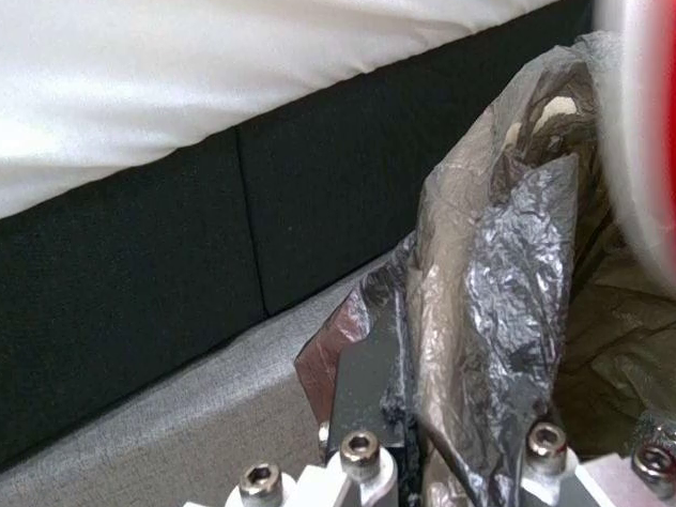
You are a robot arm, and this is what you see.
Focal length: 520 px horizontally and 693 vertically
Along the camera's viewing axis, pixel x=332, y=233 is 49.3 centimetres out.
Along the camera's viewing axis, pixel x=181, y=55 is 35.1 centimetres out.
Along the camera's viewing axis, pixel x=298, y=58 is 39.2 centimetres out.
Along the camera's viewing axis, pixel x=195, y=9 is 34.2 centimetres out.
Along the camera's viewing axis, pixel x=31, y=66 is 31.4 centimetres out.
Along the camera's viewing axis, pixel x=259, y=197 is 44.0 centimetres out.
